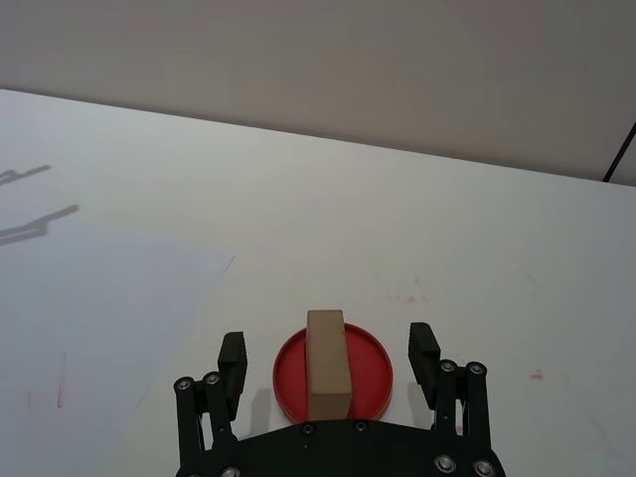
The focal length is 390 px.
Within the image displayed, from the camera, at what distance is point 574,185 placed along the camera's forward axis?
34.4 centimetres

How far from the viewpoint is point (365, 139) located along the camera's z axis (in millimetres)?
414

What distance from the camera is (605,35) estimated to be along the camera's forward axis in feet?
0.922

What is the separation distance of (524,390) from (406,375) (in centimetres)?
6.2

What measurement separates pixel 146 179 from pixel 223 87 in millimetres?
138

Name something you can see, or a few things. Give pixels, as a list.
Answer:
- stamp (329, 364)

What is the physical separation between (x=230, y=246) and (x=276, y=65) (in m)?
0.203

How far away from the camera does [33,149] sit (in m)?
0.411

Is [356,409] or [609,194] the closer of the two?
[356,409]

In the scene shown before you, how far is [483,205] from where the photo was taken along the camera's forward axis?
0.329 m

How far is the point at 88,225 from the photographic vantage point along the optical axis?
31.8 cm

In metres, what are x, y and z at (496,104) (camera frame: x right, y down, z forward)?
(0.159, -0.118, 0.343)

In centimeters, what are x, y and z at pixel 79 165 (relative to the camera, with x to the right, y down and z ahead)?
(-23.5, -7.3, 38.7)

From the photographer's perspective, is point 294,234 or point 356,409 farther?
point 294,234

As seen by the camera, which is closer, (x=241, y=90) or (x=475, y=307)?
(x=475, y=307)

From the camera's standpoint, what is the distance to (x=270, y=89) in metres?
0.411

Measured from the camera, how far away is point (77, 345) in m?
0.233

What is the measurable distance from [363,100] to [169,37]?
21.5cm
